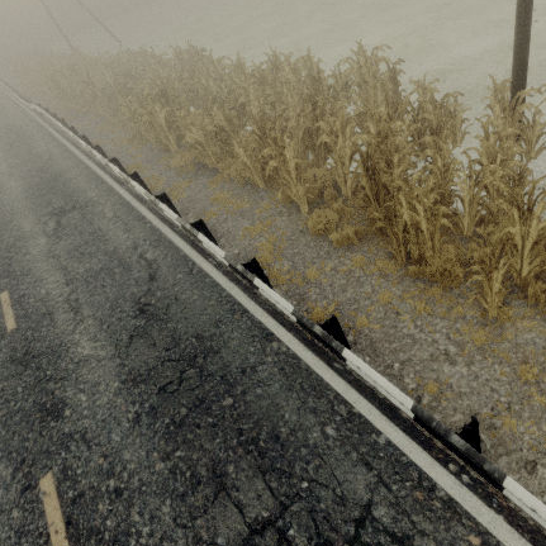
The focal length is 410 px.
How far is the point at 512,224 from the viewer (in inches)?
192

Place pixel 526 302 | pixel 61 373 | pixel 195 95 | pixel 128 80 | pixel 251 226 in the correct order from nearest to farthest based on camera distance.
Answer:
pixel 526 302 < pixel 61 373 < pixel 251 226 < pixel 195 95 < pixel 128 80

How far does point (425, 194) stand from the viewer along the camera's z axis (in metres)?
6.02

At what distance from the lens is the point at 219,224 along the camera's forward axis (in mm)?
9583

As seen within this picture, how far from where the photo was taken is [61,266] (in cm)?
1034

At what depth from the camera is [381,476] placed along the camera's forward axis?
4368 millimetres

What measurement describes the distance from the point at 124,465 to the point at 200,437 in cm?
107

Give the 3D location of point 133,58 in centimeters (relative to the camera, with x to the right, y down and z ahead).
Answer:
(-732, -1151, 2246)

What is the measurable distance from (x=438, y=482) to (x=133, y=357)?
508cm

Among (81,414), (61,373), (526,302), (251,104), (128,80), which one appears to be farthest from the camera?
(128,80)

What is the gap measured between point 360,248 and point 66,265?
711 centimetres

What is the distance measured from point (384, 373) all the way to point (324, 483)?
157 centimetres

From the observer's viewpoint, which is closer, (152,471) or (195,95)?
(152,471)

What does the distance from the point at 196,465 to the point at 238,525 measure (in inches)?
38.1

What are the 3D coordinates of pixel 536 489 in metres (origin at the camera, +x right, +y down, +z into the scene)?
(2.64, 2.17, 3.83)

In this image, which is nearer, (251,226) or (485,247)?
(485,247)

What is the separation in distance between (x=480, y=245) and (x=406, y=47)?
1200 centimetres

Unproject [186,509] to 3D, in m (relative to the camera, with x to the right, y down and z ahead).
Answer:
(-0.96, 2.73, 4.96)

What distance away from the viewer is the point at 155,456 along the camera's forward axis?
563 centimetres

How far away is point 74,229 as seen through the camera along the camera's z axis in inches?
458

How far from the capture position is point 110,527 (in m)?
5.19

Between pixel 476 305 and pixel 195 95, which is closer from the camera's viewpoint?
pixel 476 305

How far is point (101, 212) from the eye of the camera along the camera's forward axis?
11.9 m
